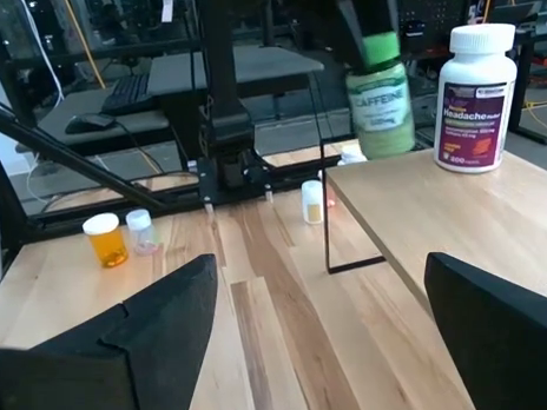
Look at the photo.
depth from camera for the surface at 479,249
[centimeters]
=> 27.2 cm
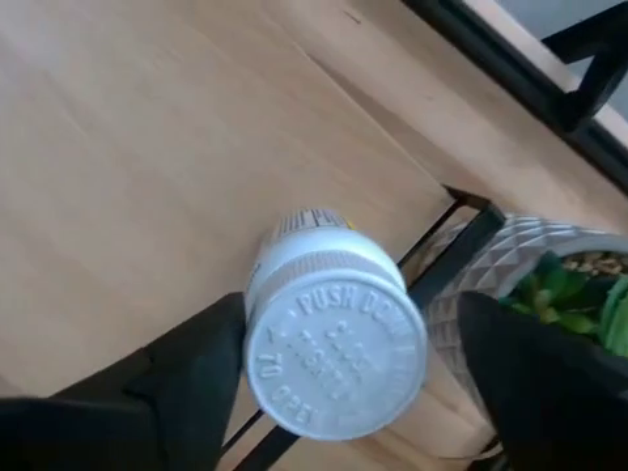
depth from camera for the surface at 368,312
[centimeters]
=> 9.2 cm
